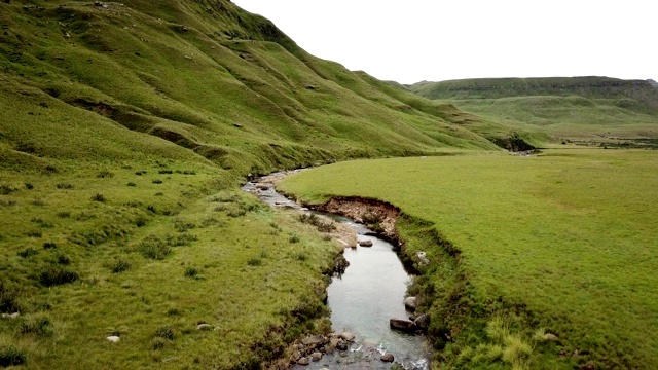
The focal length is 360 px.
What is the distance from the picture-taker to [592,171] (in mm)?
59188

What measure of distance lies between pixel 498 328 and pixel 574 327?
338 cm

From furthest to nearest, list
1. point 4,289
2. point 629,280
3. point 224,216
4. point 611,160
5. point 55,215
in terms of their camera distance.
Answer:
point 611,160, point 224,216, point 55,215, point 629,280, point 4,289

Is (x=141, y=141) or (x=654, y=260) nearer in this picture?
(x=654, y=260)

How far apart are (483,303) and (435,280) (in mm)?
5068

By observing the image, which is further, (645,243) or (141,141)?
(141,141)

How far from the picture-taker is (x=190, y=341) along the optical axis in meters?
16.3

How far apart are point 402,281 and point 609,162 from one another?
70932 millimetres

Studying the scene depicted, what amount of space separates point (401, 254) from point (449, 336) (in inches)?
515

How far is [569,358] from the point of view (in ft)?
51.5

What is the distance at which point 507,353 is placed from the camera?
16188 mm

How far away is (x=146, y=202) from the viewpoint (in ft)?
111

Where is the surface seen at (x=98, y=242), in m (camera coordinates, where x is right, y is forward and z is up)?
(-15.89, 24.75, -3.93)

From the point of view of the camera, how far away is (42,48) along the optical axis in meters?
79.4

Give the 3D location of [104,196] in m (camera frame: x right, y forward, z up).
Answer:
(-20.01, 32.03, -1.05)

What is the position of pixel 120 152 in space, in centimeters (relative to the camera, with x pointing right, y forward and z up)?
(-3005, 5191, 467)

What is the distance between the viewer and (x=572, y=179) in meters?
51.8

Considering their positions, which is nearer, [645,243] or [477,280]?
[477,280]

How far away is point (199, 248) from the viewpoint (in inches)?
1044

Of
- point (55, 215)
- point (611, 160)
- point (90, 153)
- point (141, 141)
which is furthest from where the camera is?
point (611, 160)

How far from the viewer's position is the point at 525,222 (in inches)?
1270

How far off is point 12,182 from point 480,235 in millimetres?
41073

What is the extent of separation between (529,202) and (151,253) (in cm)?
3692
